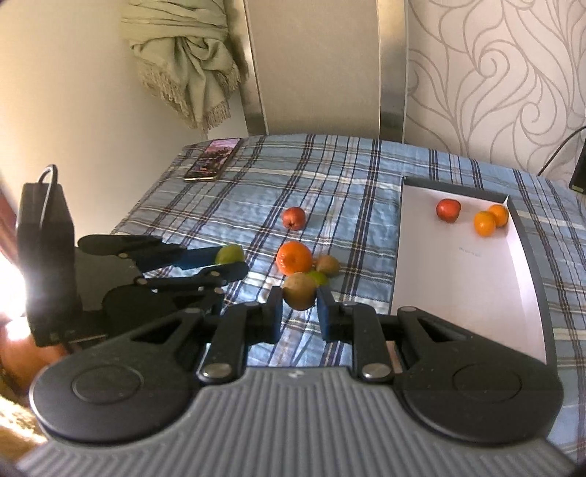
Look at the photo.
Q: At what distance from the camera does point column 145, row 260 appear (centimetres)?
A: Approximately 20.4 cm
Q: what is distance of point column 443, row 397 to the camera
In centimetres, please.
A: Approximately 4.2 cm
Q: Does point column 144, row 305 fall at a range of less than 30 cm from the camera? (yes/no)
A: Yes
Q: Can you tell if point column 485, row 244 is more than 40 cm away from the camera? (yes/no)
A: No
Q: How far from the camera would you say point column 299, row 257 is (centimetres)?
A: Approximately 28.9 cm
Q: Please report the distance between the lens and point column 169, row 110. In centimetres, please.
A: Approximately 57.2 cm
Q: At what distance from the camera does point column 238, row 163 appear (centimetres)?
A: Approximately 51.9 cm
